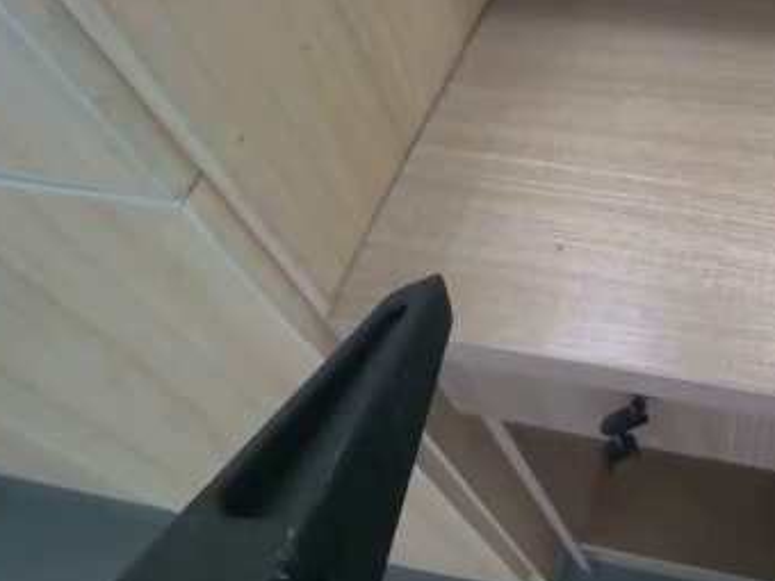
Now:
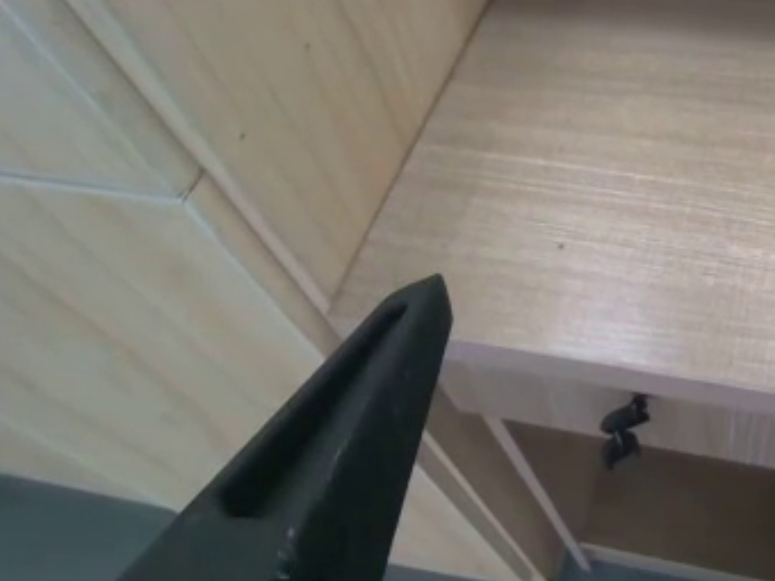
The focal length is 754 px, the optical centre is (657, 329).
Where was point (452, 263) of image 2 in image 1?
[451, 264]
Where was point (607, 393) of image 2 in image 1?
[606, 394]
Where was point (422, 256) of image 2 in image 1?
[421, 257]
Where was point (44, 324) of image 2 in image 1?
[43, 326]
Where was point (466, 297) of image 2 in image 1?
[465, 298]
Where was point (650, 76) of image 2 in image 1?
[649, 77]
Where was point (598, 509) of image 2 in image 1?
[598, 510]
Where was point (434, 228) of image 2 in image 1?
[433, 230]
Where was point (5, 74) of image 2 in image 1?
[3, 76]
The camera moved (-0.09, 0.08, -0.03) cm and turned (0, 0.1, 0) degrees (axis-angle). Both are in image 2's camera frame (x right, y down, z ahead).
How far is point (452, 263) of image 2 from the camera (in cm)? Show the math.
Same point in image 1: (451, 264)
Lens distortion: small
With the camera's turn undone = (451, 264) rotated by (0, -0.1, 0) degrees = (450, 264)
Shift in x = 450 - 452 = -2 px, too small to triangulate
Depth ~ 42.1 cm
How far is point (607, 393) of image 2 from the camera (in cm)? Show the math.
Same point in image 1: (606, 394)
Lens distortion: small
With the camera's turn undone = (606, 394) rotated by (0, -0.1, 0) degrees = (605, 394)
Shift in x = 605 - 607 = -2 px, too small to triangulate
Depth ~ 43.7 cm
